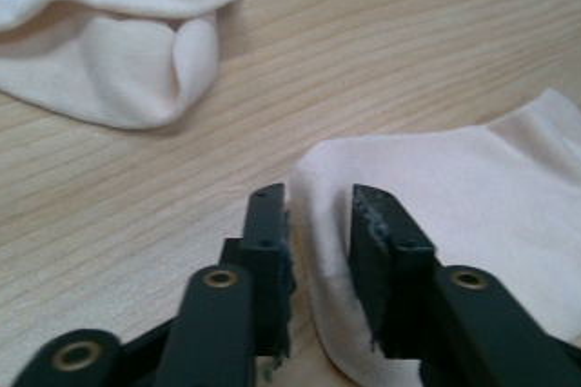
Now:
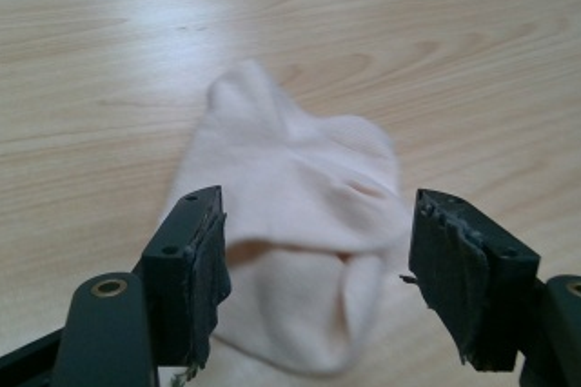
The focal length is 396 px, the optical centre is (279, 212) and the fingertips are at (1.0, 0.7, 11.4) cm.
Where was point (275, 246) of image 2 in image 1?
[95, 9]
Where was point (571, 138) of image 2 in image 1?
out of view
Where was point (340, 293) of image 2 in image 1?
[171, 55]
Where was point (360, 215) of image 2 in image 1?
out of view
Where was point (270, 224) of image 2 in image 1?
out of view
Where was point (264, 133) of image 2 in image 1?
out of view
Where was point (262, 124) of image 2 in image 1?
out of view
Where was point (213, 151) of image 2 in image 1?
out of view
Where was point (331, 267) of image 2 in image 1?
[161, 33]
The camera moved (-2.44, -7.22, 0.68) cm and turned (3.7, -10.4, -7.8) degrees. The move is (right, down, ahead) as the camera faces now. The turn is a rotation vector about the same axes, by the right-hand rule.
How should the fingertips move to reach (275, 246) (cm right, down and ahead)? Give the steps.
Same point in image 1: (95, 9)
Lens distortion: small
Corrected for the turn = (95, 9) rotated by (-3.7, 10.4, 7.8) degrees = (205, 34)
Shift in y = 34 - 246 = -212 px
Pixels from centre = 34 - 212 = -178 px
Depth = (focal length * move down - pixels from centre * move ahead) / shift = (396 * (-7.22) - (-178) * 0.68) / (-212) = (-2859.12 - (-121.04)) / (-212) = -2738.08 / (-212) = 12.9 cm
Right of the camera = (x - centre x) * depth / focal length = (275 - 279) * 12.9 / 396 = -0.1 cm
Down from the camera = (y - centre y) * depth / focal length = (246 - 212) * 12.9 / 396 = 1.1 cm
Offset = (right, down, depth) - fingertips = (-0.1, 1.1, 12.9) - (1.0, 0.7, 11.4) = (-1.1, 0.4, 1.5) cm
If I closed now, would that point be between the fingertips? maybe
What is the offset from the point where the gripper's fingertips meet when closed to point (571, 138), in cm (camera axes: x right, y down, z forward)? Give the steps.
Same point in image 1: out of view, so can't triangulate
Depth by eye ≈ 20.5 cm
Right of the camera ≈ 15.3 cm
Down from the camera ≈ -3.9 cm
Offset = (right, down, depth) - fingertips = (15.3, -3.9, 20.5) - (1.0, 0.7, 11.4) = (14.3, -4.6, 9.1) cm
If I closed now, would that point be between the fingertips? no
